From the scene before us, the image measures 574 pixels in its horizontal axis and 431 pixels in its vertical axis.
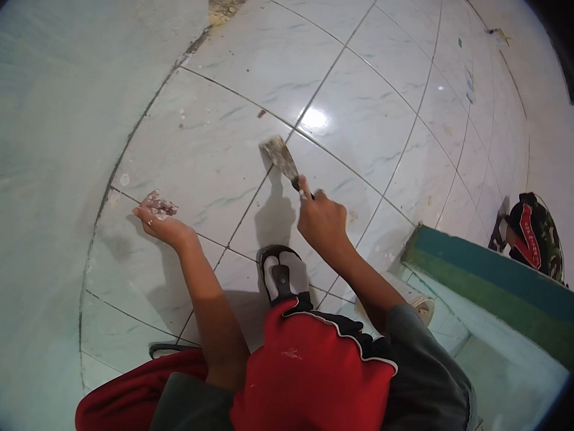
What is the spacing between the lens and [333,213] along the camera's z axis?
1.170ft

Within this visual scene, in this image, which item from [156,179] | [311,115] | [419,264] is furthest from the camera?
[419,264]

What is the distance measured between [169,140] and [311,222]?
1.045ft

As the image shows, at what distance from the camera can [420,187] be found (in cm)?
59.8

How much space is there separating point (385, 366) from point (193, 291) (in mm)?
289

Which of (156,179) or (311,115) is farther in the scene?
(311,115)

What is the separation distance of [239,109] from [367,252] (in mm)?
486

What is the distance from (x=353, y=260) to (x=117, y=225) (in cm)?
47.9

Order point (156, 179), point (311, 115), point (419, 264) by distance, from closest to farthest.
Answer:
point (156, 179), point (311, 115), point (419, 264)

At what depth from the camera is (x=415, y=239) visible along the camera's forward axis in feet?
1.980

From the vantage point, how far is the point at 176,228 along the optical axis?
1.045 ft

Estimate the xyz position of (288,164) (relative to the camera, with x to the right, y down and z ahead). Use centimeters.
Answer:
(0.3, -10.0, 42.9)

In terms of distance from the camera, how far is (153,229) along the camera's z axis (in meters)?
0.305

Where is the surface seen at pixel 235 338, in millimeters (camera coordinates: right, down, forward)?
(-81, 201, 313)

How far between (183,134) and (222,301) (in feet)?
1.071

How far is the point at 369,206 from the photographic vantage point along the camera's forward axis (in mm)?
549

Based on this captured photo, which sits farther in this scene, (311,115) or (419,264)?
(419,264)

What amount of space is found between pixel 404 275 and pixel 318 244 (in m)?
0.487

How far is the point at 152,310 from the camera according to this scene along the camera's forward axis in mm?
433

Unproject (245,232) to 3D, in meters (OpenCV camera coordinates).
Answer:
(-0.088, 0.037, 0.468)

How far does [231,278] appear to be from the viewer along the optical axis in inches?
18.84

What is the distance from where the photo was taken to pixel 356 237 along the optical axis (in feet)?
1.829

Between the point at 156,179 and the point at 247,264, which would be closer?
the point at 156,179
